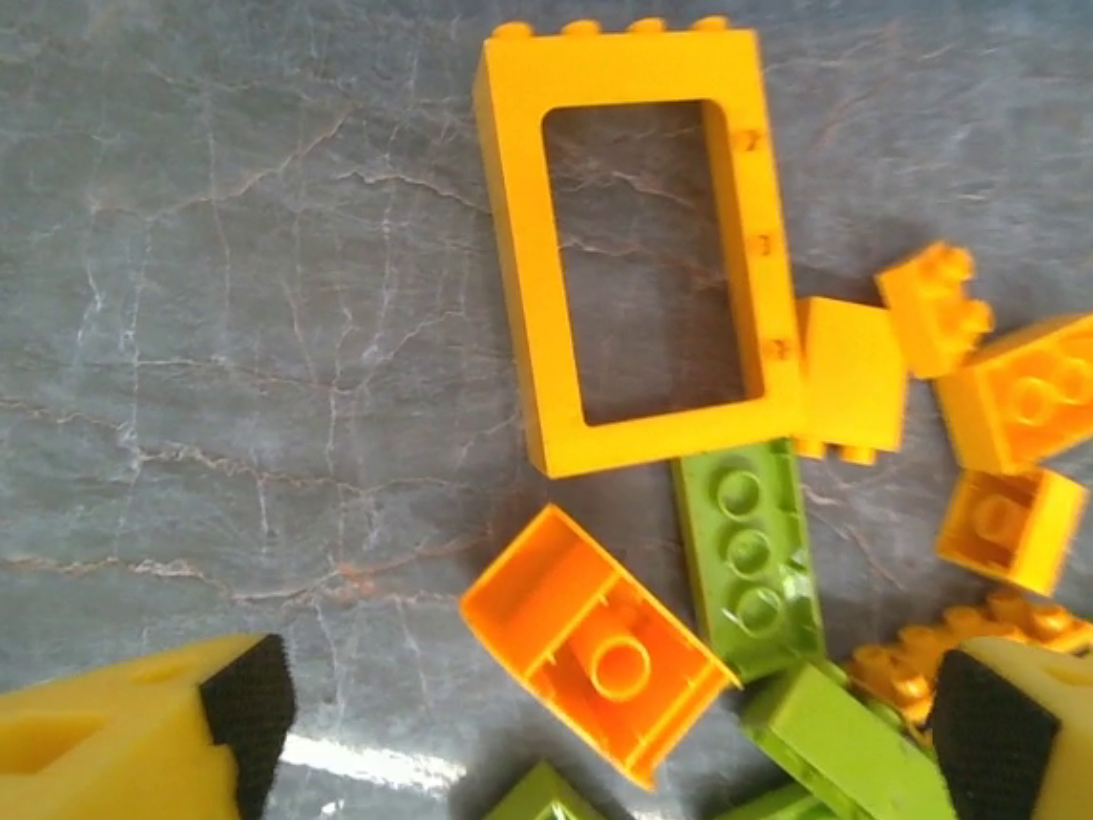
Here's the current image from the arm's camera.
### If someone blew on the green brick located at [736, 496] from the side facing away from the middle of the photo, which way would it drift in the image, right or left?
left

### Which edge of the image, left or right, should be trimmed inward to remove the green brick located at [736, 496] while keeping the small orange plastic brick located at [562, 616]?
right

